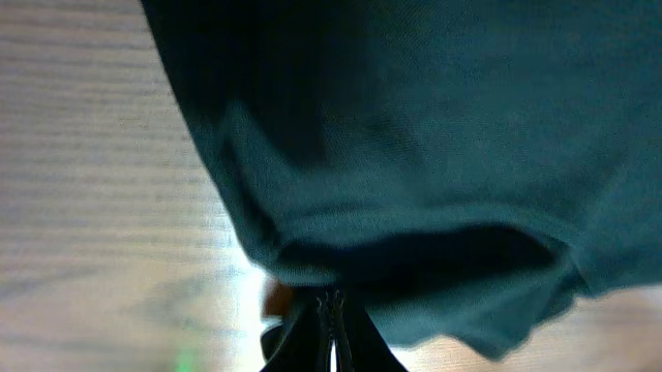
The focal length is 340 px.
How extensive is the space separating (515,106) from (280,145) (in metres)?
0.086

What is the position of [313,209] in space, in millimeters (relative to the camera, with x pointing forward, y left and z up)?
(136, 8, -9)

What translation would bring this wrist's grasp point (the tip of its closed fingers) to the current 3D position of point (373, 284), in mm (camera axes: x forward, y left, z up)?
(74, -21, -16)

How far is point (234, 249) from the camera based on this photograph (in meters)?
0.144

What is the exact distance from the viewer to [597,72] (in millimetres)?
114

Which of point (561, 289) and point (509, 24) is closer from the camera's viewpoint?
point (509, 24)

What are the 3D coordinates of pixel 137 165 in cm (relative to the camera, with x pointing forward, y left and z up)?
(11.4, 6.7, 0.7)

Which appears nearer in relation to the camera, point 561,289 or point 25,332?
point 25,332

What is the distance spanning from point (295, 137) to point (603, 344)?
294 mm

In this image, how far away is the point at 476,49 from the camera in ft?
0.340

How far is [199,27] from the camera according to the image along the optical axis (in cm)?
9.2

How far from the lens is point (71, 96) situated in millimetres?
98

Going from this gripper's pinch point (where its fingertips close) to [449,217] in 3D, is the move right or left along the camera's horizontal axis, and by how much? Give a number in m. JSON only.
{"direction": "right", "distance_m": 0.052}

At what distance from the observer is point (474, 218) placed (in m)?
0.151

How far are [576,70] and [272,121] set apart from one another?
104mm

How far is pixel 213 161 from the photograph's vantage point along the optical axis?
4.60 inches

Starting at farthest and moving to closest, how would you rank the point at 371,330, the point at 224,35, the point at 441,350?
the point at 441,350 > the point at 224,35 > the point at 371,330

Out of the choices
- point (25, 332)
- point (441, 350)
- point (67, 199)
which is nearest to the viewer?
point (67, 199)

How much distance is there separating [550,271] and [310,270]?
0.398 feet

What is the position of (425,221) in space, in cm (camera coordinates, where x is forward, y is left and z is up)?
(14.8, -4.1, -1.6)

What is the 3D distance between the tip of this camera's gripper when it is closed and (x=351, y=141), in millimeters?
56

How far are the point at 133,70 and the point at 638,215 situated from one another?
0.220 meters

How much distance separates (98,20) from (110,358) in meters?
0.177

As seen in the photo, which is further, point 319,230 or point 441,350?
point 441,350

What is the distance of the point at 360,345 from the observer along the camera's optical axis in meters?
0.063

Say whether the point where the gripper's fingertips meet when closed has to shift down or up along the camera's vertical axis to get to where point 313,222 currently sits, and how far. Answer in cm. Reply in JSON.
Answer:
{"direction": "up", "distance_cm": 1.9}

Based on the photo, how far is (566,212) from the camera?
0.151 meters
